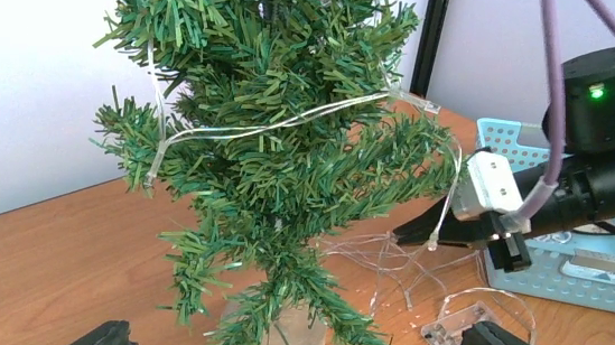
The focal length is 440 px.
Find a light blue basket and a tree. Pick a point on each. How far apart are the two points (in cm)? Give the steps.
Light blue basket: pixel (555, 278), depth ≈ 45.6 cm
Tree: pixel (223, 29), depth ≈ 21.0 cm
Difference in the image plane ≈ 35.2 cm
Depth difference = 45.6 - 21.0 = 24.6 cm
Distance = √(difference in the image plane² + depth difference²) = √(35.2² + 24.6²) = 42.9 cm
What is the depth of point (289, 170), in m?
0.266
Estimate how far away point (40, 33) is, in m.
0.511
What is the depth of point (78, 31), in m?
0.535
